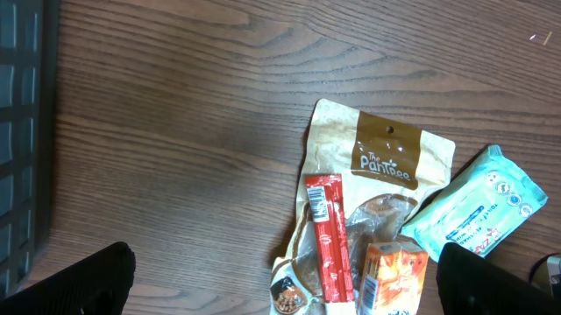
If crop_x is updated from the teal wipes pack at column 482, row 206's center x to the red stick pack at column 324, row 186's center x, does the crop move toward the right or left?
Left.
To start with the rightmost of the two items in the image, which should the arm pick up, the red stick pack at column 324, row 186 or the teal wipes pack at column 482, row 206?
The teal wipes pack.
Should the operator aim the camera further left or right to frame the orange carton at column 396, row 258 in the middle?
Right.
